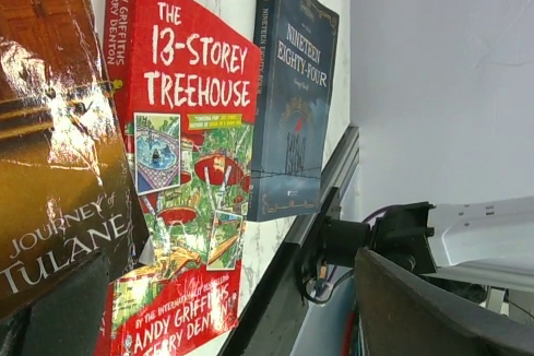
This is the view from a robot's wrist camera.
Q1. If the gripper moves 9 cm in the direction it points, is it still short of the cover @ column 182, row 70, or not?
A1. Yes.

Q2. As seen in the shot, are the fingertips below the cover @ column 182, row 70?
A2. Yes.

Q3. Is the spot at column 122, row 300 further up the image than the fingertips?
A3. No.

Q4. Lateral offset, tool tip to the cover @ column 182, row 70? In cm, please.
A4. 2.5 cm to the left to line up with the cover @ column 182, row 70.

